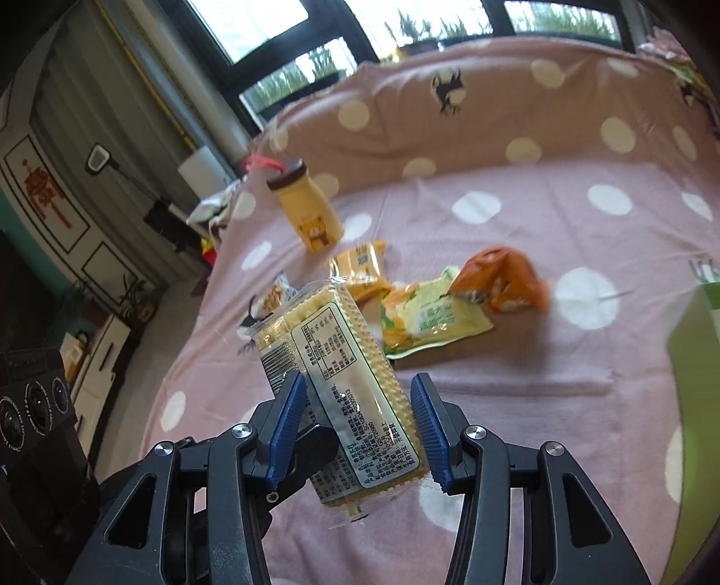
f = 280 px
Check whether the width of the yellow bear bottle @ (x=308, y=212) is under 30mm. no
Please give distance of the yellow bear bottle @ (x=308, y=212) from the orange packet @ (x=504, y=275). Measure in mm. 281
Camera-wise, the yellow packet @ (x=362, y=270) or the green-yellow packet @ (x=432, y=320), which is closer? green-yellow packet
